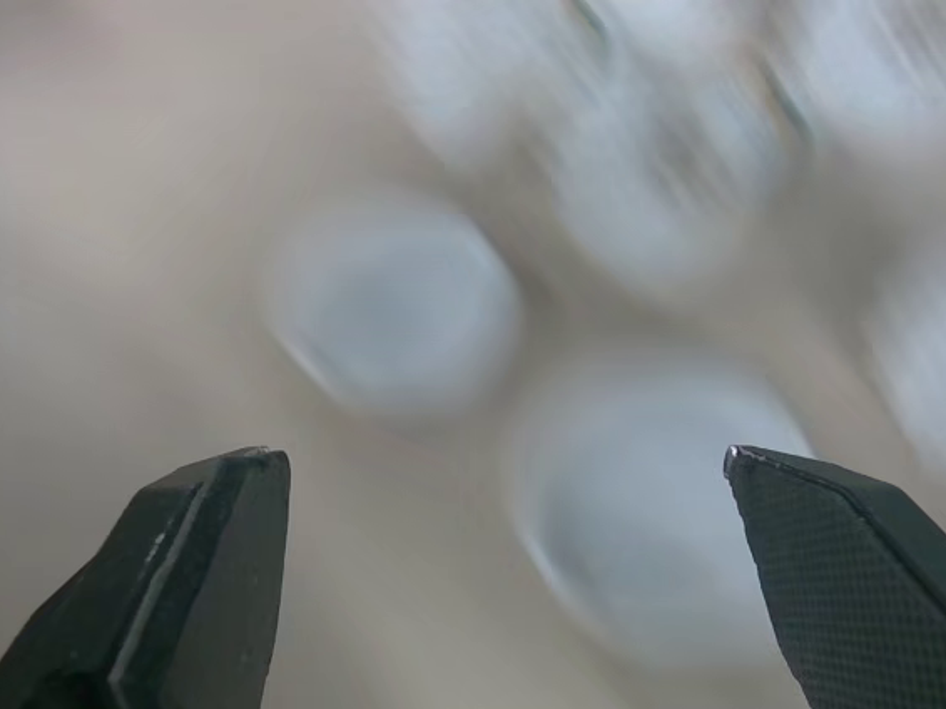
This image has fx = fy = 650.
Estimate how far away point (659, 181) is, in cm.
18.4
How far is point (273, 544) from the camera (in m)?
0.090
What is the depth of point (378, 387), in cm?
16.5
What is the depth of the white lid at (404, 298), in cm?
18.5
